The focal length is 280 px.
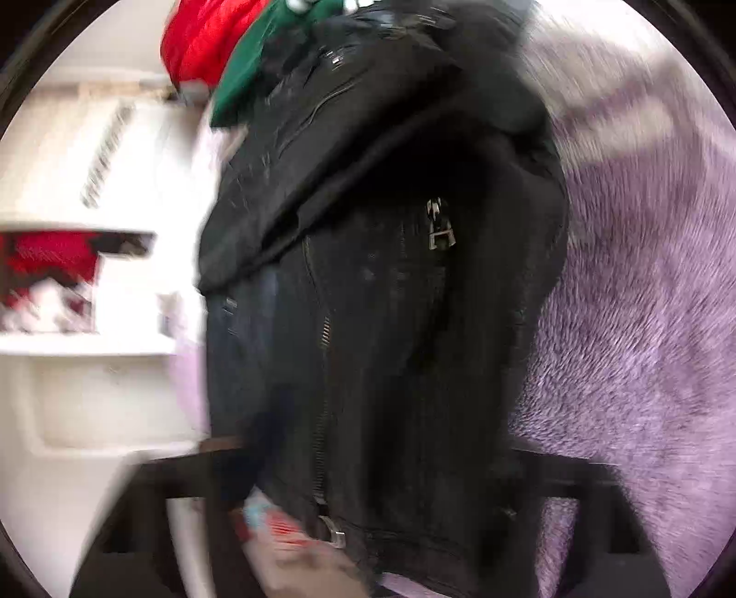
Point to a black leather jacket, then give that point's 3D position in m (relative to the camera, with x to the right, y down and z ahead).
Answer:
(381,294), at (0.005, -0.007, 0.122)

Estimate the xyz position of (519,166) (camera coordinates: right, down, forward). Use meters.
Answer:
(0.055, -0.054, 0.083)

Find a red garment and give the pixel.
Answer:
(202, 37)

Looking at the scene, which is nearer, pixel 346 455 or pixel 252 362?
pixel 346 455

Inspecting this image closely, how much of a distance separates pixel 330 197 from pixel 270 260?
0.09 meters

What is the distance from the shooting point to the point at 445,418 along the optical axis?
0.333ft

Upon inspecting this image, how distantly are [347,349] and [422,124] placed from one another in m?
0.11

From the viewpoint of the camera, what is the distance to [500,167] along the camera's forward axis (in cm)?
8.6

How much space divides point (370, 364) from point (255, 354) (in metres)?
0.15

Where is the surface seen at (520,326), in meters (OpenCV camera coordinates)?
(0.051, 0.005, 0.085)

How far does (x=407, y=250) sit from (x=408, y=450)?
8.5cm

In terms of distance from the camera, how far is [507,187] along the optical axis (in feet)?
0.28

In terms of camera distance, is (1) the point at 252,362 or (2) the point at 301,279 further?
(1) the point at 252,362

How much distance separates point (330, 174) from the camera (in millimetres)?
134

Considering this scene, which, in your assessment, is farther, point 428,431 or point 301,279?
point 301,279

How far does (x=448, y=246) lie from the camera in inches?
3.99

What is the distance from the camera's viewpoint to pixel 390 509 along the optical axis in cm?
11.2

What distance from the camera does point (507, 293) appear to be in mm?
87

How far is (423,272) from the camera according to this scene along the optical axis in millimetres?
108
